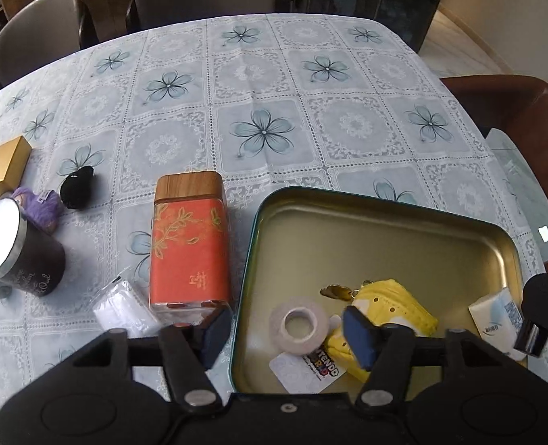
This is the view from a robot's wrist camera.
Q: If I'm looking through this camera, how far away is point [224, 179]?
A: It's about 12.9 inches away.
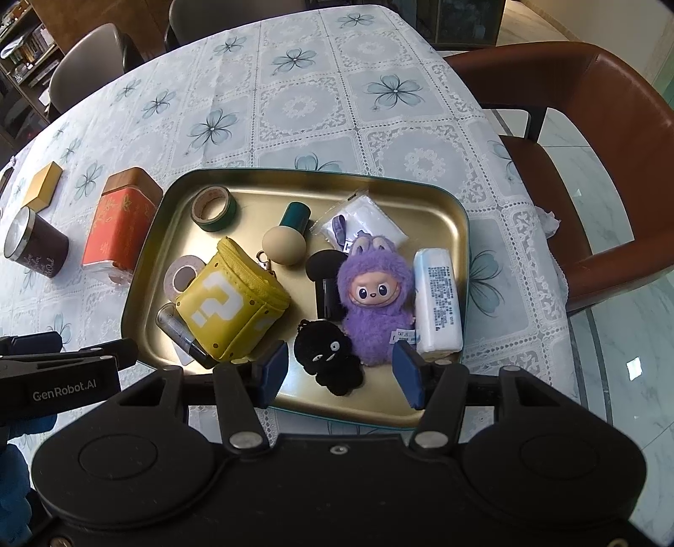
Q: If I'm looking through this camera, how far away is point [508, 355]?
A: It's about 9.3 inches away.
